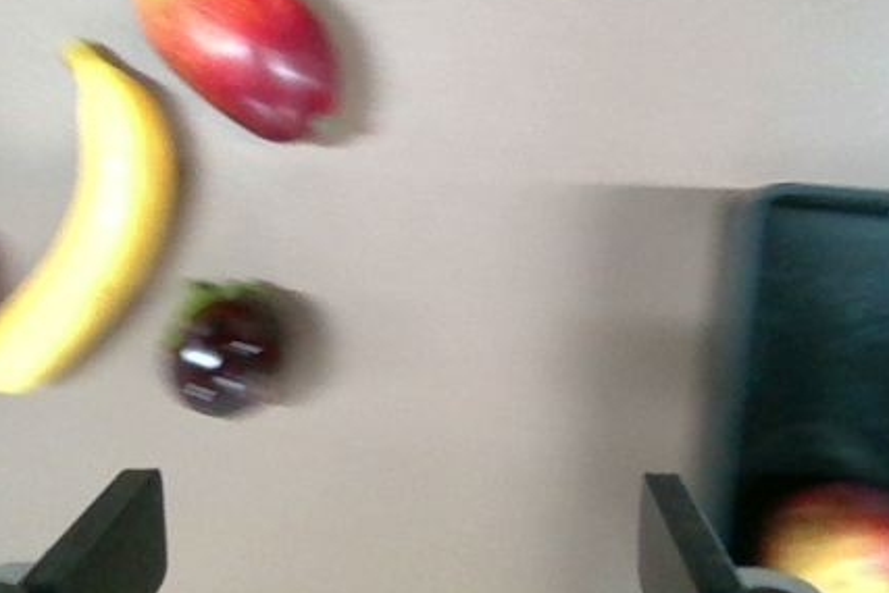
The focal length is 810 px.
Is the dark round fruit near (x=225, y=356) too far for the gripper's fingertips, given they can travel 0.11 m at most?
Yes
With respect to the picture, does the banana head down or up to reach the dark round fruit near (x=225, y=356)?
Down
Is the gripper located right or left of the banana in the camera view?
Right
